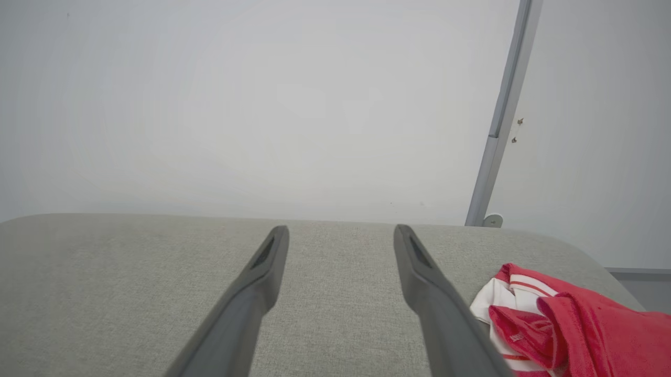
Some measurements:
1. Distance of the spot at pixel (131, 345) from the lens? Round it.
24 centimetres
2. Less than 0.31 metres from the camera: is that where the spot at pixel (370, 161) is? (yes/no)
No
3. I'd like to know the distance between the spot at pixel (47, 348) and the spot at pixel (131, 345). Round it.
9 centimetres
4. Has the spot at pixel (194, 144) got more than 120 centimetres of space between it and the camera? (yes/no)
No
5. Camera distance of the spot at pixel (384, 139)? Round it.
52 centimetres
